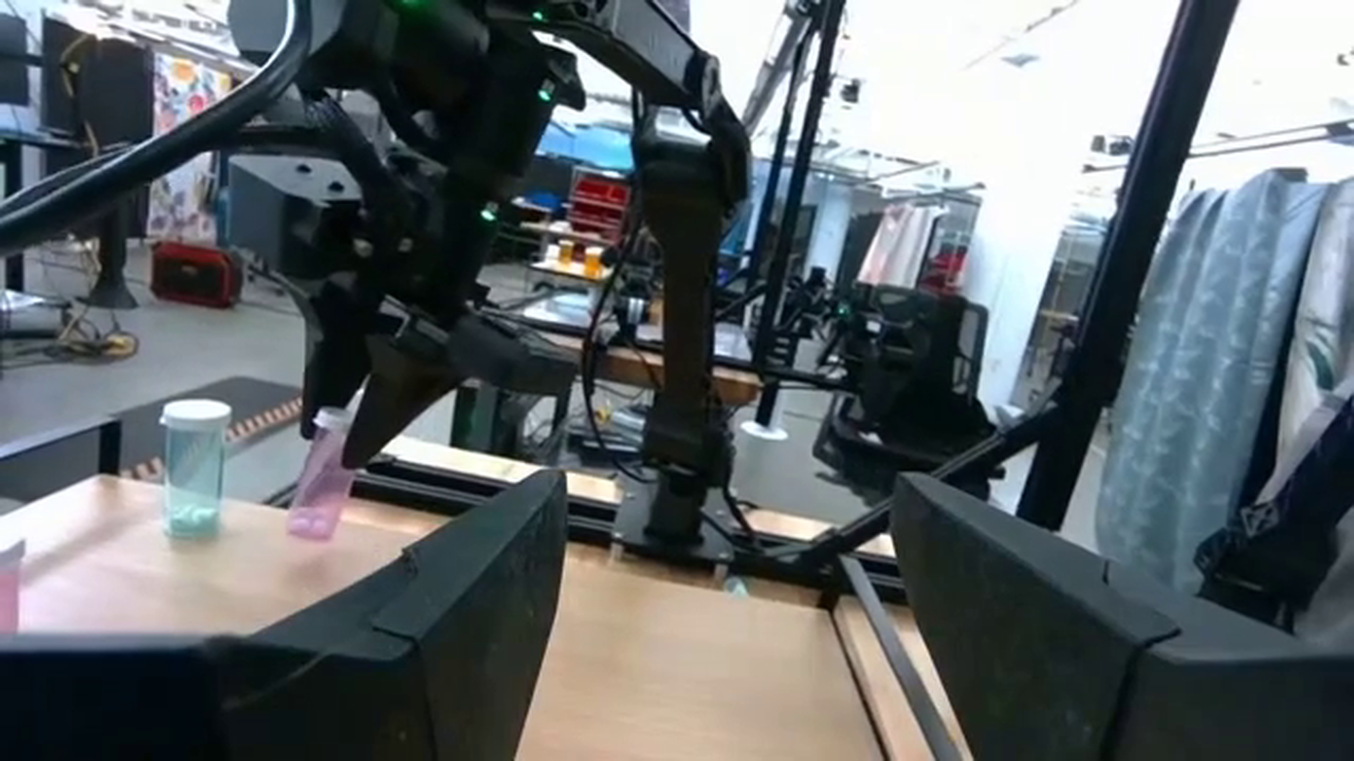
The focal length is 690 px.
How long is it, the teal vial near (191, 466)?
6.9 centimetres
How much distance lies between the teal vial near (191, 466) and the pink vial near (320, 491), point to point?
5.7 centimetres
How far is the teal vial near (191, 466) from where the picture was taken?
32.2 centimetres
